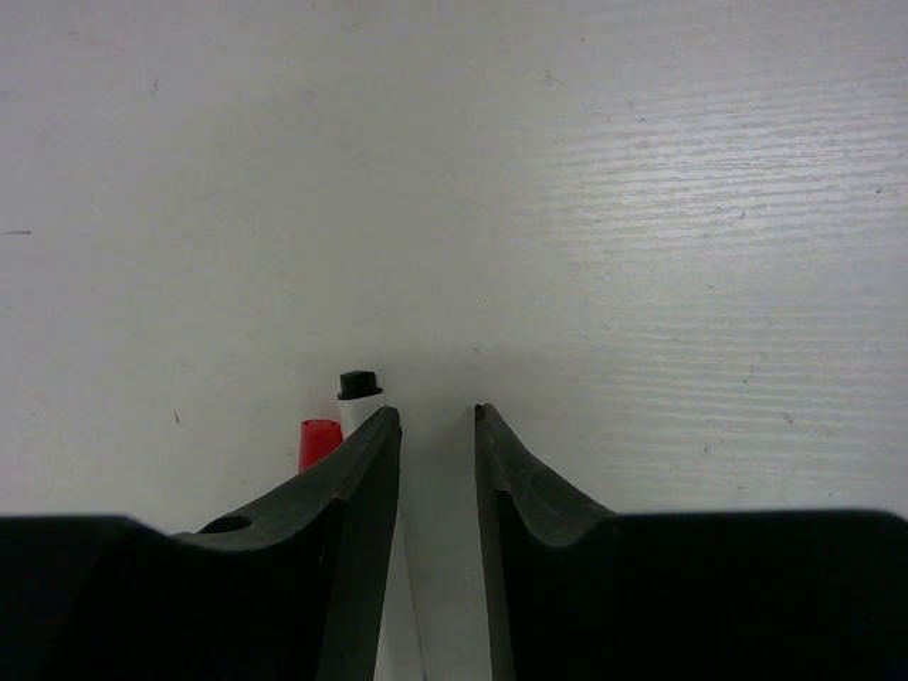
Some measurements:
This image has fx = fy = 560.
the black cap at (358, 383) distance from viewpoint (cm) ... 16
the red cap at (322, 436) left or right of hand ... left
depth of the red cap at (322, 436) (cm) ... 16
the black cap at (358, 383) left/right of gripper ... left
